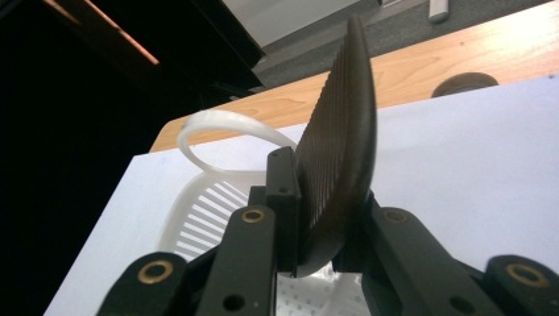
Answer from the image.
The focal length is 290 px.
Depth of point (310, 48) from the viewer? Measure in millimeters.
Around 1584 millimeters.

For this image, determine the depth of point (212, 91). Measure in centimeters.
It's 147.1 centimeters away.

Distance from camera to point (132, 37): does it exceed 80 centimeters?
yes

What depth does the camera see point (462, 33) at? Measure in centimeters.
27.9 centimeters, roughly.

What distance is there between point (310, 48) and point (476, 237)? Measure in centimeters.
About 156.1 centimeters apart.

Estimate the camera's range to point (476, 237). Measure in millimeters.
The camera is 168 millimeters from point (476, 237).

